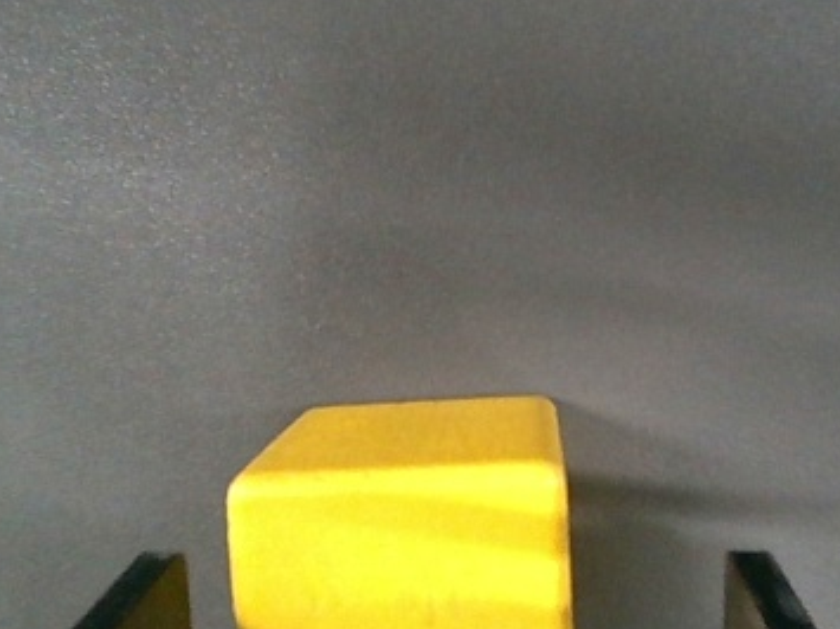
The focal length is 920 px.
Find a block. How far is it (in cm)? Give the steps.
Location: (401, 535)
Edge pixels: (234, 607), (570, 591)
Apparent span = √((570 − 234)² + (607 − 591)²) = 336 px
True span ≈ 4.9 cm
Distance from the camera = focal length × true span ÷ apparent span = 920 × 4.9 ÷ 336 = 13.4 cm
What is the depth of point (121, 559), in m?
0.18
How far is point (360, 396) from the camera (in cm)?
18.1
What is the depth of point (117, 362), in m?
0.18
